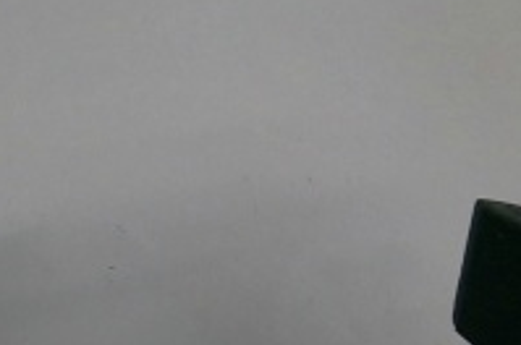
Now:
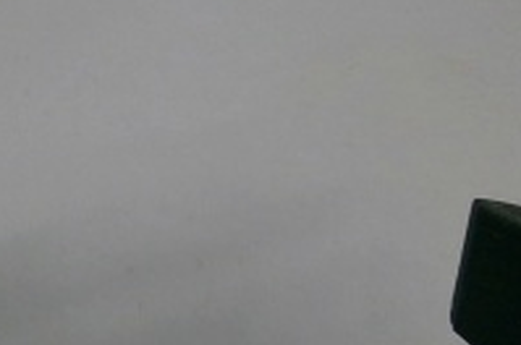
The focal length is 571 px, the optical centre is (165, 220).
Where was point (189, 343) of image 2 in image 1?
[295, 247]
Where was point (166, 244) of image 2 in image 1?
[273, 160]
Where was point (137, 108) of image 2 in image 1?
[245, 39]
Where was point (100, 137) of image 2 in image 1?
[211, 62]
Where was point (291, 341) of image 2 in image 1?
[390, 254]
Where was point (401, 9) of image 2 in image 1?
out of view
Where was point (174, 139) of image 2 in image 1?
[280, 70]
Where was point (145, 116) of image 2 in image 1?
[253, 47]
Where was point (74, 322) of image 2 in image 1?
[189, 219]
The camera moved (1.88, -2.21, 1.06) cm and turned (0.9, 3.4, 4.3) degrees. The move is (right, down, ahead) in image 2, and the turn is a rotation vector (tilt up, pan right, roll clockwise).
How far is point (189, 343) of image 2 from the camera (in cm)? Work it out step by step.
Match in image 1: (295, 247)
Lens distortion: small
Corrected for the turn = (295, 247) rotated by (-0.9, -3.4, -4.3) degrees = (262, 247)
Shift in y = 247 - 343 = -96 px
Pixels from centre = 247 - 220 = 27 px
Depth = (focal length * move down - pixels from centre * move ahead) / shift = (571 * (-2.21) - 27 * 1.06) / (-96) = (-1261.91 - 28.62) / (-96) = -1290.53 / (-96) = 13.4 cm
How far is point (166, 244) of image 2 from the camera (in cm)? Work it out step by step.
Match in image 1: (273, 160)
Lens distortion: small
Corrected for the turn = (273, 160) rotated by (-0.9, -3.4, -4.3) degrees = (234, 163)
Shift in y = 163 - 244 = -81 px
Pixels from centre = 163 - 220 = -57 px
Depth = (focal length * move down - pixels from centre * move ahead) / shift = (571 * (-2.21) - (-57) * 1.06) / (-81) = (-1261.91 - (-60.42)) / (-81) = -1201.49 / (-81) = 14.8 cm
